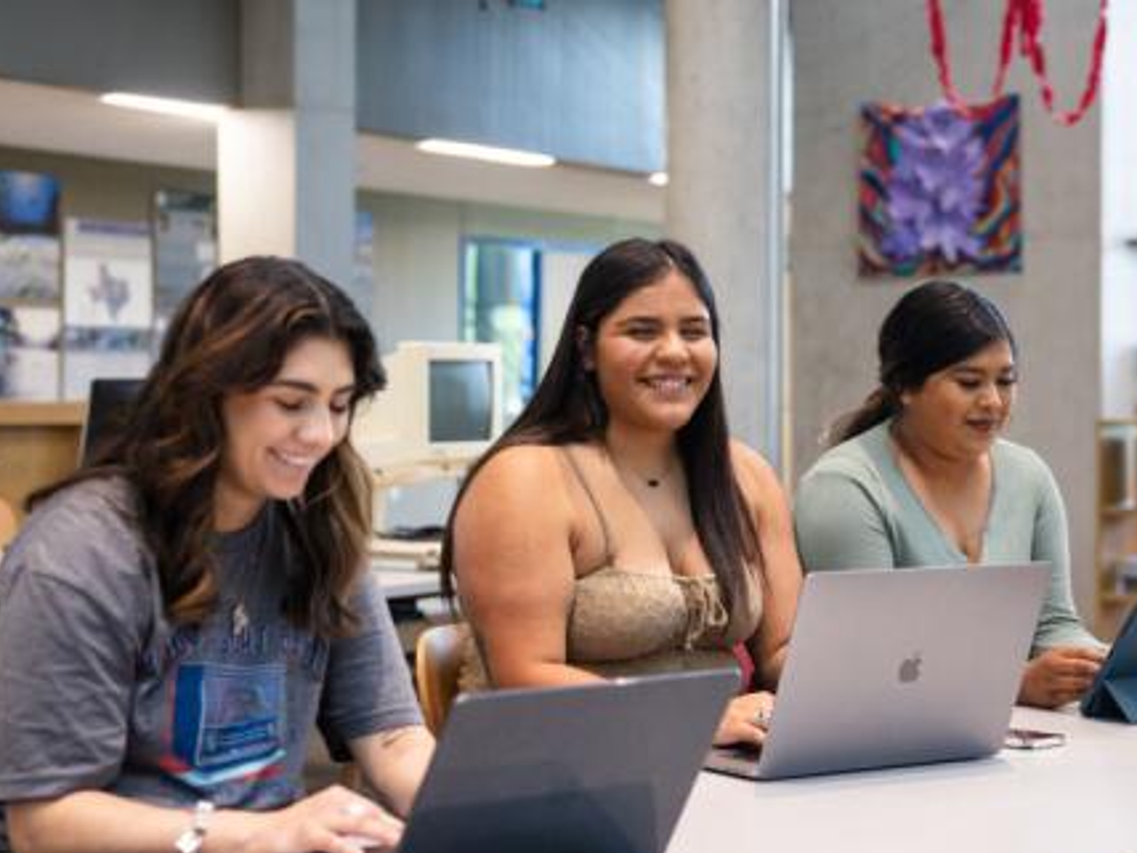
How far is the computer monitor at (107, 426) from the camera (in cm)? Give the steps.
Edges: (125, 378), (83, 466)
True span ≈ 24.3 cm
Span in the image = sqrt((125 - 83)^2 + (466 - 378)^2) = 98 px
Focal length ≈ 2010 px
Distance = focal length * true span / span in the image = 2010 * 24.3 / 98 = 498.4 cm
